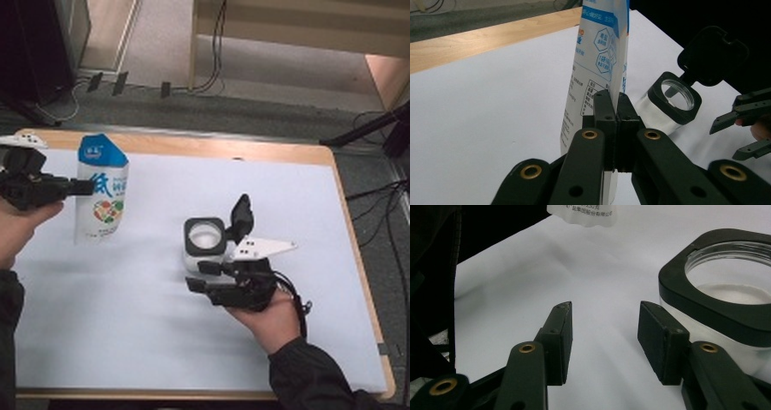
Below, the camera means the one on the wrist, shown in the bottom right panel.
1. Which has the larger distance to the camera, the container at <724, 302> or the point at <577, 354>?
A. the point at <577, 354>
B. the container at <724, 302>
A
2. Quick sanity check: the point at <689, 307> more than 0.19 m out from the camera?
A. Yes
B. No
B
